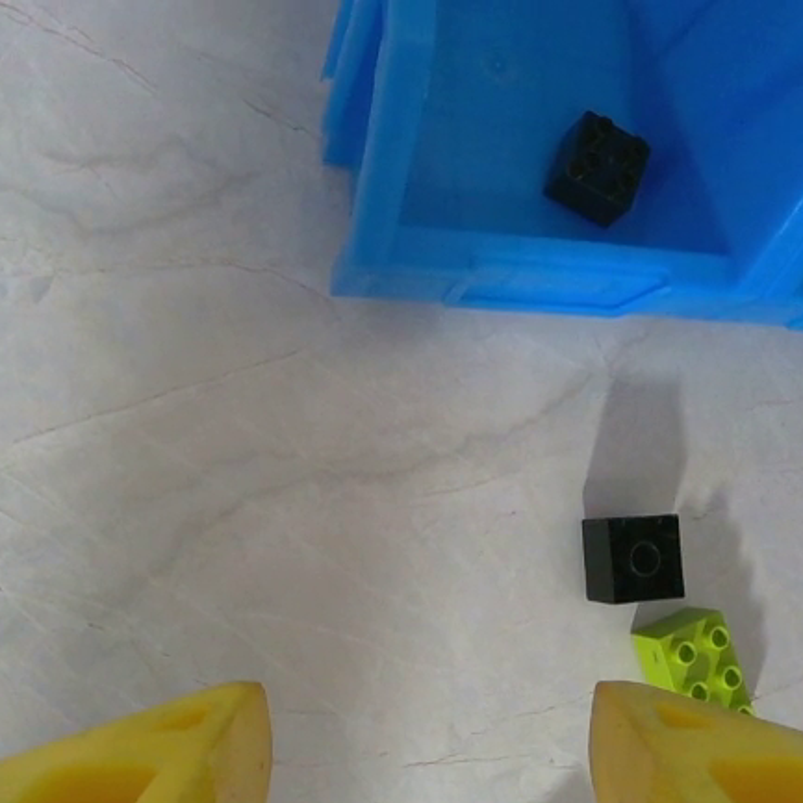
Operator: Would you need to subtract from the black cube brick at (601,162)'s x-coordinate to reach the centre's x?
Robot: Yes
Operator: In a selfie-style mirrored version of this photo, is the lime green six-stud brick at (683,650) on the right side?
Robot: No
